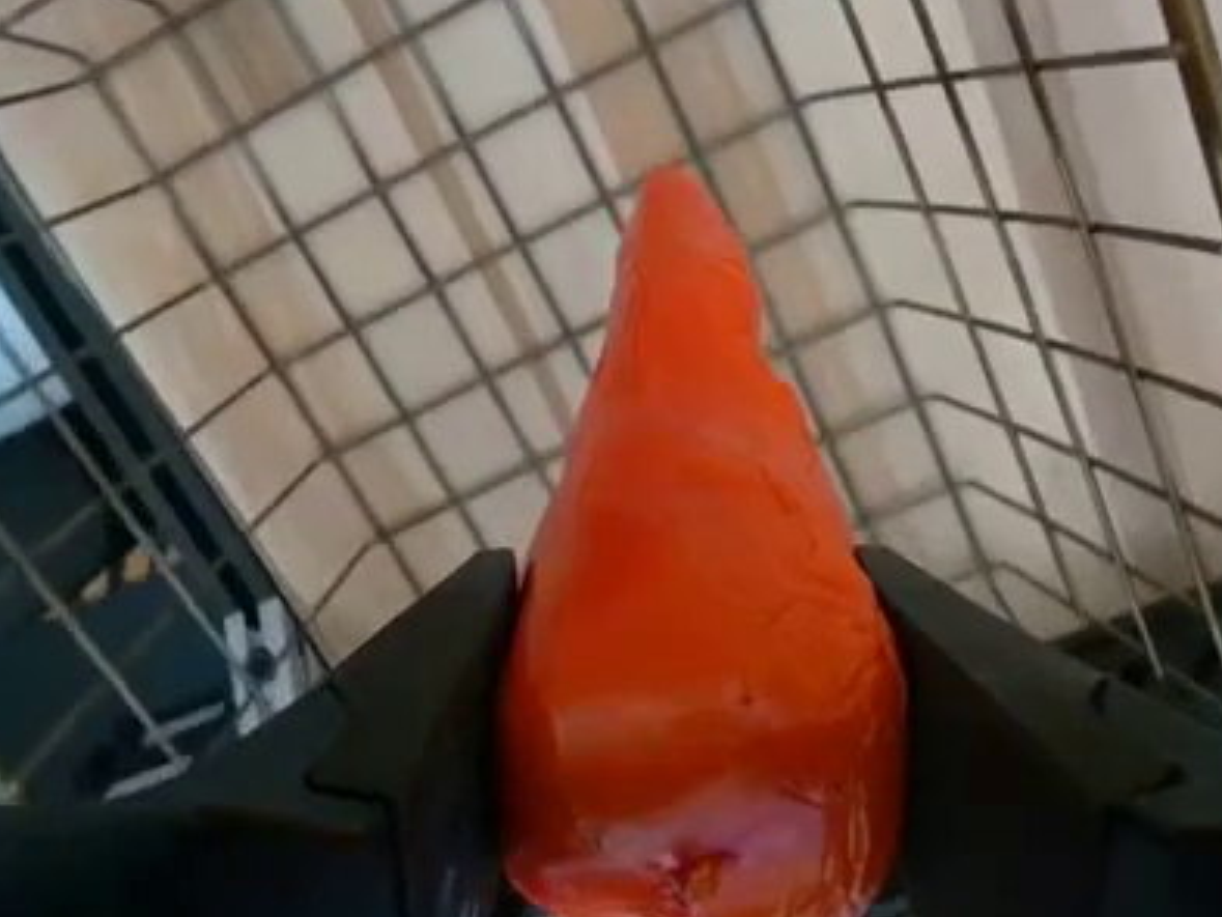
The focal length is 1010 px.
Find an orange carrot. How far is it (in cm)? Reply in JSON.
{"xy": [694, 607], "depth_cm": 8.9}
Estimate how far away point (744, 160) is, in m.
0.25
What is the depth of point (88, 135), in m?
0.26
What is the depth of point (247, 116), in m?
0.25
